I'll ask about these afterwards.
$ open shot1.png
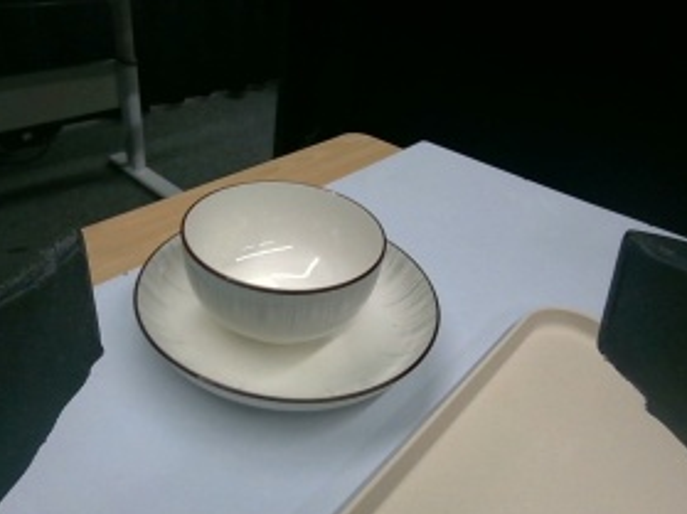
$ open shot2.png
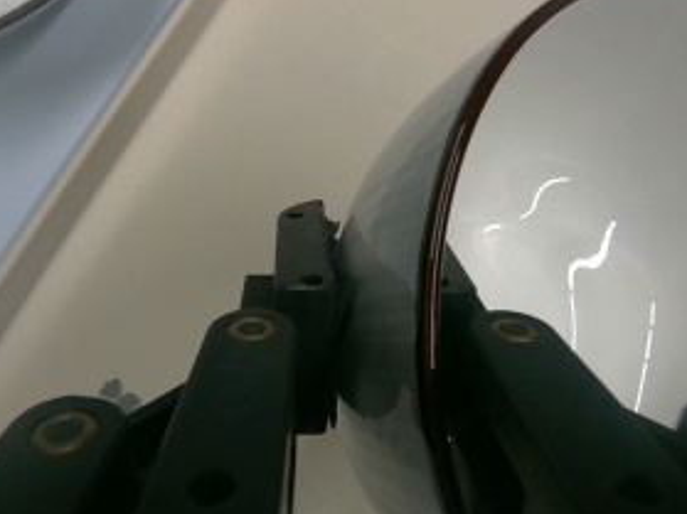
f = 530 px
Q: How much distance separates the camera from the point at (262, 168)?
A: 17.4 cm
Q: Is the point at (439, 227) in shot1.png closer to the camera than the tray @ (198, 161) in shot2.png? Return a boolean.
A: false
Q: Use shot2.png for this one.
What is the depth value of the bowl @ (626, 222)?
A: 16.5 cm
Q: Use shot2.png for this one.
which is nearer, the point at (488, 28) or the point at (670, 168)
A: the point at (670, 168)
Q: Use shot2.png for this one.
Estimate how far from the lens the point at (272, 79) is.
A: 17.9 cm
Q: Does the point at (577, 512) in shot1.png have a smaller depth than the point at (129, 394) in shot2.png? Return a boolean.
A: false
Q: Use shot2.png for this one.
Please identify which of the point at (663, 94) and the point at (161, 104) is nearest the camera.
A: the point at (663, 94)
